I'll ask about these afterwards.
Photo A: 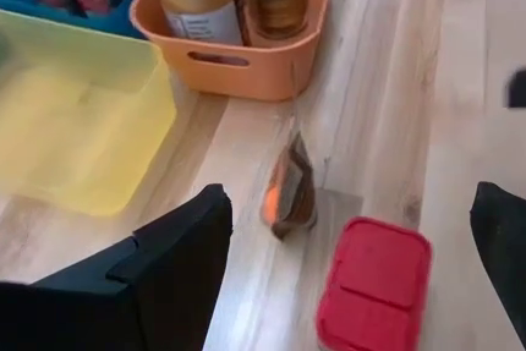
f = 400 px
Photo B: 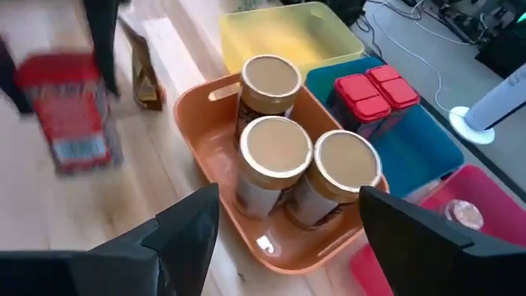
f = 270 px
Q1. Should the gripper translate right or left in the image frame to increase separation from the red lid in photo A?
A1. Left.

